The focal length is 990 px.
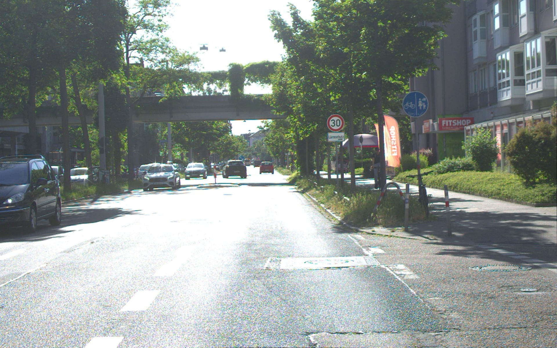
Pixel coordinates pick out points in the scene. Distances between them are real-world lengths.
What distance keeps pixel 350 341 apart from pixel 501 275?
4.32 m

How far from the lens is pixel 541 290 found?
10821 millimetres

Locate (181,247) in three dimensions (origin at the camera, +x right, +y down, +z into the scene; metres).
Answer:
(-1.59, 1.28, 16.68)

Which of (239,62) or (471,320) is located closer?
(471,320)

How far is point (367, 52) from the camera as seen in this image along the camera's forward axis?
24.0 metres

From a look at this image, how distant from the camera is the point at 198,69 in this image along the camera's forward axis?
211 feet

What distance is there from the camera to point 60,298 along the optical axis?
427 inches

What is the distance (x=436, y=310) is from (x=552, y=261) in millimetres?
4460

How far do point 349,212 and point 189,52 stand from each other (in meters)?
42.2

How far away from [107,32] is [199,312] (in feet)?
99.8

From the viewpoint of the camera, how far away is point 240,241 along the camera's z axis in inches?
718

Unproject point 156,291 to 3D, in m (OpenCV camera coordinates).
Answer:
(-1.34, 1.34, 11.09)

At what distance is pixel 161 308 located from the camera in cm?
976

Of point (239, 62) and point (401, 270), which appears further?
point (239, 62)

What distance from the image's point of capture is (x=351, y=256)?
14.7 metres

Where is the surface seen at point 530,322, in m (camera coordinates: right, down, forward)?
(2.26, 1.34, 8.86)

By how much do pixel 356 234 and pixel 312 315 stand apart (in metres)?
10.6

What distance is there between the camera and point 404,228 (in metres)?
20.4

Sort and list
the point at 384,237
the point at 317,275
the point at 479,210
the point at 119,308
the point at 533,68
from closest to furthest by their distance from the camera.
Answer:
the point at 119,308, the point at 317,275, the point at 384,237, the point at 479,210, the point at 533,68

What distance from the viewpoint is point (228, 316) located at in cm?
944

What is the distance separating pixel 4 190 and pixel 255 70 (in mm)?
50297

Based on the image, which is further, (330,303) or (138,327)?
(330,303)

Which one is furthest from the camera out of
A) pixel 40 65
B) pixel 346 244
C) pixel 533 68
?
pixel 533 68
